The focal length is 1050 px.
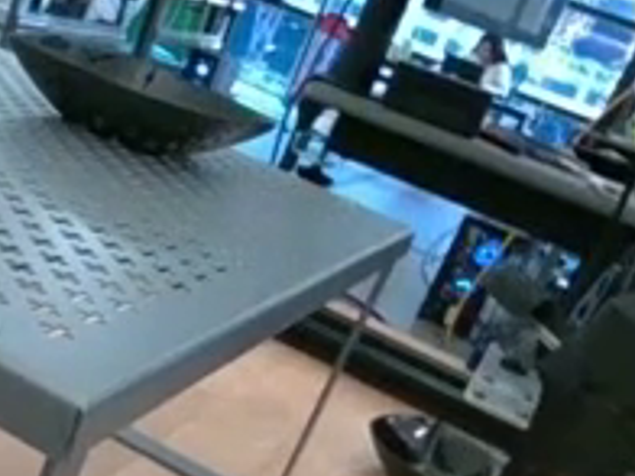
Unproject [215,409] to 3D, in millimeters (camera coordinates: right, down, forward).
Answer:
(-59, 99, 603)

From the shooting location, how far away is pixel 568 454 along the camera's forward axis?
585mm

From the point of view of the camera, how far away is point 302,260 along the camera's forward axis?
33.1cm

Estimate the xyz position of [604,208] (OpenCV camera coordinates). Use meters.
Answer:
(0.285, -0.025, 1.181)

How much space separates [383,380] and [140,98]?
0.43 m

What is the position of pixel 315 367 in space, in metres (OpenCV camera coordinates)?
(-0.003, 0.092, 0.758)

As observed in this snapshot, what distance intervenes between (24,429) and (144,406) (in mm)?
31

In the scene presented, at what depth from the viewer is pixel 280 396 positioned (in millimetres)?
667

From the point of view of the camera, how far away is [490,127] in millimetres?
1279

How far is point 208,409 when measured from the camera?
600 millimetres

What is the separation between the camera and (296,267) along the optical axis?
1.044 feet

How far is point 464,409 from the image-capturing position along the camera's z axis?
0.76m

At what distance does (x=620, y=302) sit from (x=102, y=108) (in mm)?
275

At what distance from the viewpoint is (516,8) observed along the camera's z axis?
1.25 m

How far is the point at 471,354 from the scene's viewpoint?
84.2 cm
